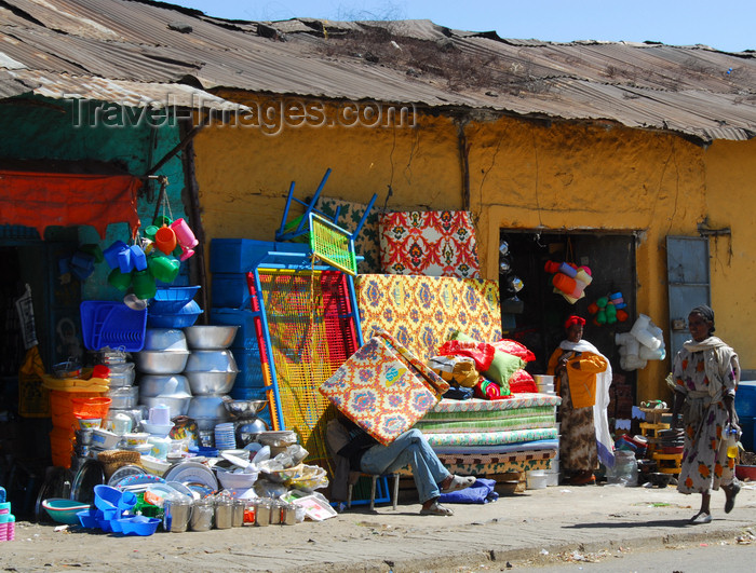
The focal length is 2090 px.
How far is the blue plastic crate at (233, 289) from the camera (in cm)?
1679.7
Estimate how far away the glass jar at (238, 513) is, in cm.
1418.0
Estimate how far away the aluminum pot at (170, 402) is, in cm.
1576.6
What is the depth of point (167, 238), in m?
15.16
